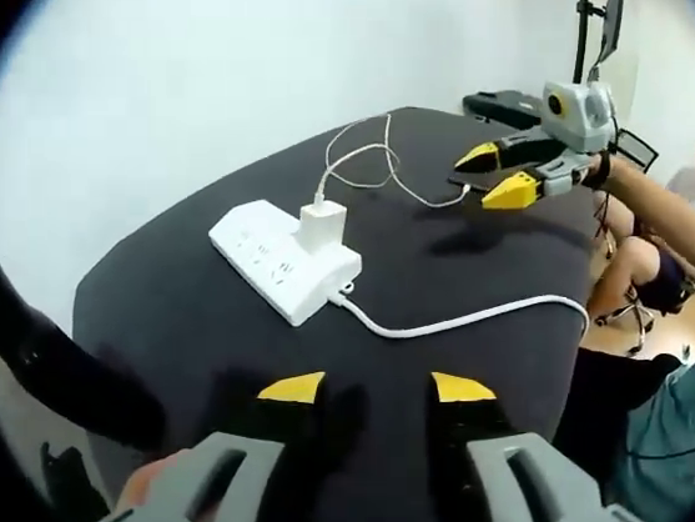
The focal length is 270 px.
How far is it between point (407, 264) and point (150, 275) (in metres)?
0.38

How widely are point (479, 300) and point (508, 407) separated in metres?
0.12

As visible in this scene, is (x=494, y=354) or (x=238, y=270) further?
(x=238, y=270)

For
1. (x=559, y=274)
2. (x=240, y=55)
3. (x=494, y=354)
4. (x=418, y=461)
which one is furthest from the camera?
(x=240, y=55)

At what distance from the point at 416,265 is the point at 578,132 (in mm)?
238

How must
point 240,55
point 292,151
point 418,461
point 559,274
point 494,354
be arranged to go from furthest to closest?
1. point 292,151
2. point 240,55
3. point 559,274
4. point 494,354
5. point 418,461

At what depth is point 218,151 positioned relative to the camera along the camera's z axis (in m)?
0.50

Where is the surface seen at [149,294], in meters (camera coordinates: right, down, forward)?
(-0.287, 0.047, 0.299)

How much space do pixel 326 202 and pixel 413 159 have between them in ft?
1.04

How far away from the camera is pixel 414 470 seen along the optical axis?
0.15 meters

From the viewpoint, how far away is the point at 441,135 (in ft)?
2.01

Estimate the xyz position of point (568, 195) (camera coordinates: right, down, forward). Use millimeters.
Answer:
(454, -138, 393)

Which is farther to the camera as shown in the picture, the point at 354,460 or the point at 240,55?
the point at 240,55

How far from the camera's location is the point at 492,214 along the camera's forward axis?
0.36 m

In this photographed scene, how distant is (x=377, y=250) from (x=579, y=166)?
0.829ft

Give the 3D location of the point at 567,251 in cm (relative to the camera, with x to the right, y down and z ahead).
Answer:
(31.8, -1.3, 28.7)

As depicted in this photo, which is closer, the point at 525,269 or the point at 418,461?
the point at 418,461

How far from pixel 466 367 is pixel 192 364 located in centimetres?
26.9

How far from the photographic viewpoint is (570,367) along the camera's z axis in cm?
17.8

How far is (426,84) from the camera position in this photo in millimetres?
858

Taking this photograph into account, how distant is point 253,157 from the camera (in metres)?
0.57

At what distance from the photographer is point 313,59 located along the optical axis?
0.52m

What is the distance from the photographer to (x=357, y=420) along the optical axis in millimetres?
185
